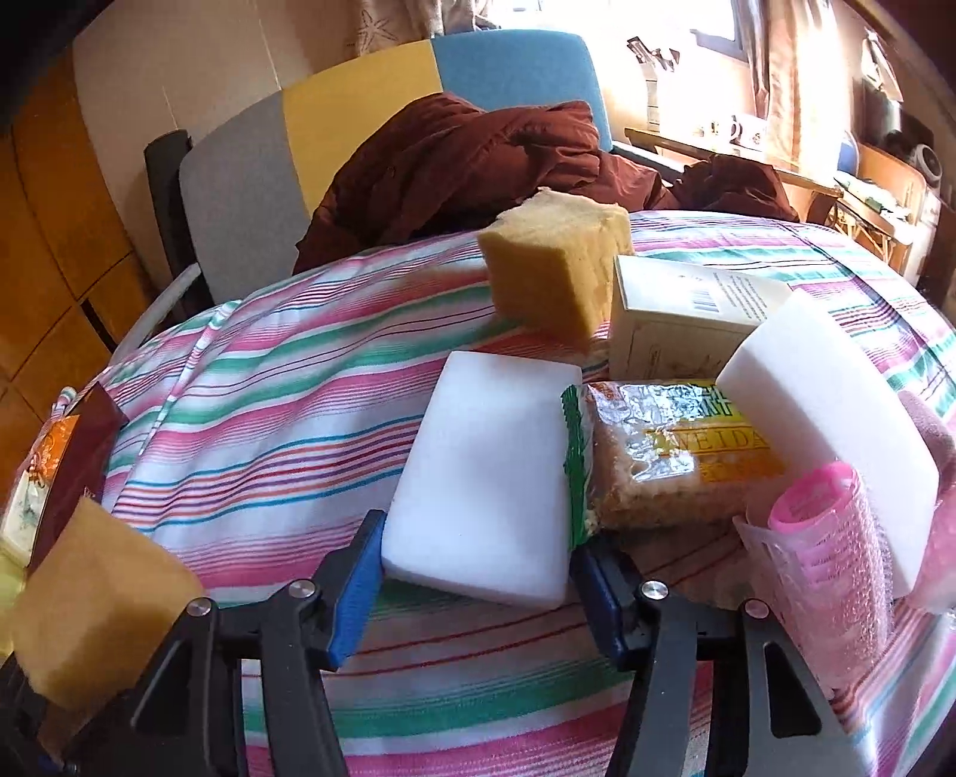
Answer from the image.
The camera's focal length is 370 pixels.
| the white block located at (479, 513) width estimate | 5.5 cm. |
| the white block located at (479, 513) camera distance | 11.2 cm. |
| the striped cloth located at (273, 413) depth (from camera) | 19.2 cm. |
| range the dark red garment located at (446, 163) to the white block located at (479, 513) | 27.1 cm. |
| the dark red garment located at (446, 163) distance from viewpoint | 24.3 cm. |
